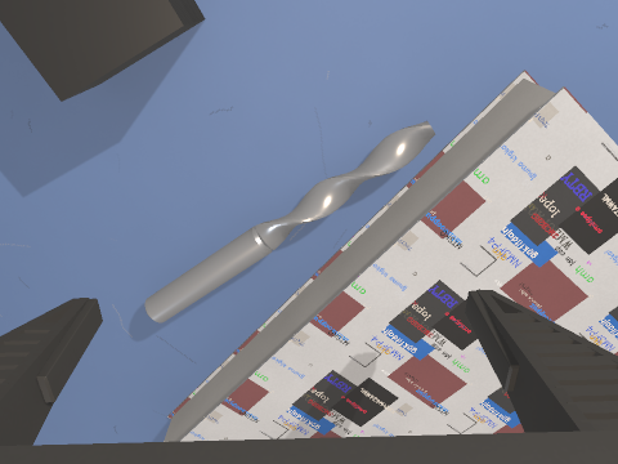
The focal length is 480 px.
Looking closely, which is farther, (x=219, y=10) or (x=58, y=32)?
(x=219, y=10)

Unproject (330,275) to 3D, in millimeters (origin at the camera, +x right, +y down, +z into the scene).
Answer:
(8, 16, 182)

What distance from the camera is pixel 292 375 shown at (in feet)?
0.585

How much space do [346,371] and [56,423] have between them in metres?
0.156

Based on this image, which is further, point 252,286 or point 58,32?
point 252,286

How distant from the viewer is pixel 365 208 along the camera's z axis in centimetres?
17.8

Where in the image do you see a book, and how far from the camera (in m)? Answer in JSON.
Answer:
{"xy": [453, 235], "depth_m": 0.150}

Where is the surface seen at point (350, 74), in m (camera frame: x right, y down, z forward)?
(0.014, -0.052, 0.156)

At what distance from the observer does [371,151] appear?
168 millimetres

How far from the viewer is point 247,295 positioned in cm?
19.8

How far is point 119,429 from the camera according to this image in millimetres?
237

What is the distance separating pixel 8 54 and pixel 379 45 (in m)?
0.120

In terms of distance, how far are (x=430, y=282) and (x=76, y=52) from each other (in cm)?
12.6

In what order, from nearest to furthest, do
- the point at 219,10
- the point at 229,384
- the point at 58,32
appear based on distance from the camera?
the point at 58,32
the point at 219,10
the point at 229,384

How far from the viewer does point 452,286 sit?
159 mm

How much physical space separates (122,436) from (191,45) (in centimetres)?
19.0

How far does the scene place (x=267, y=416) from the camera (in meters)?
0.189

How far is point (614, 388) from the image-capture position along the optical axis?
0.092 m
